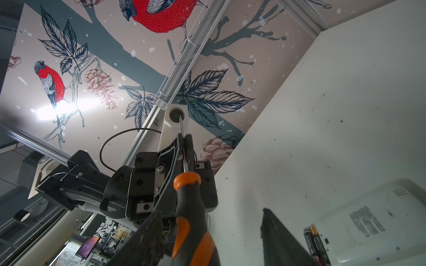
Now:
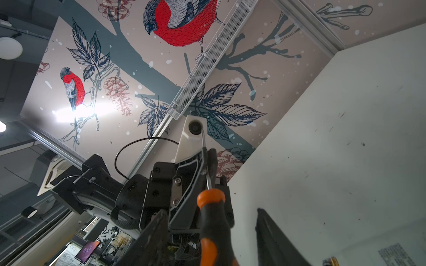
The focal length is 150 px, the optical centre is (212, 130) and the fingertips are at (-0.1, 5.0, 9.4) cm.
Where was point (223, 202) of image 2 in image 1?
[198, 183]
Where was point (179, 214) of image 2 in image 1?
[162, 199]
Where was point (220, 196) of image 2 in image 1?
[195, 178]
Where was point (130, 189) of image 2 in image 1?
[117, 181]
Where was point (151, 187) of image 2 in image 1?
[135, 177]
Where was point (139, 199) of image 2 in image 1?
[126, 189]
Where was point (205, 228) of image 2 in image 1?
[180, 208]
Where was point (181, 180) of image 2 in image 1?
[163, 168]
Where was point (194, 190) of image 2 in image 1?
[173, 176]
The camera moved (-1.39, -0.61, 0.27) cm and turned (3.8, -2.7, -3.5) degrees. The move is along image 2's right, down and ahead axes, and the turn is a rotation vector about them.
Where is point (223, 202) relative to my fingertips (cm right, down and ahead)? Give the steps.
Match in image 1: (198, 183)
Lens distortion: small
Without the rotation = (198, 183) rotated by (-3.8, 2.7, 3.5) degrees = (201, 193)
Disparity in x = 201 - 223 = -22 px
Pixels from centre = 201 - 212 = -11 px
Depth = (focal length · move right - pixels from centre · move ahead) / disparity = (150 · (-1.39) - (-11) · 0.27) / (-22) = (-208.5 - (-2.97)) / (-22) = -205.53 / (-22) = 9.3 cm
Right of the camera ≈ 0.7 cm
Down from the camera ≈ 4.2 cm
Offset = (right, down, depth) - fingertips = (0.7, 4.2, 9.3) - (-0.1, 5.0, 9.4) = (0.8, -0.8, -0.1) cm
Would closing now pinch that exact spot? yes
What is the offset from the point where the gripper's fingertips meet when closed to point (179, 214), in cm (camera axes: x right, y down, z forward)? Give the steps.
Match in image 1: (162, 199)
Lens distortion: small
Without the rotation = (162, 199) rotated by (-3.8, 2.7, 3.5) degrees = (164, 207)
Disparity in x = 164 - 179 = -15 px
Pixels from centre = 164 - 212 = -48 px
Depth = (focal length · move right - pixels from centre · move ahead) / disparity = (150 · (-1.39) - (-48) · 0.27) / (-15) = (-208.5 - (-12.96)) / (-15) = -195.54 / (-15) = 13.0 cm
Right of the camera ≈ -2.9 cm
Down from the camera ≈ 6.8 cm
Offset = (right, down, depth) - fingertips = (-2.9, 6.8, 13.0) - (-0.1, 5.0, 9.4) = (-2.8, 1.8, 3.6) cm
Would closing now pinch that exact spot? no
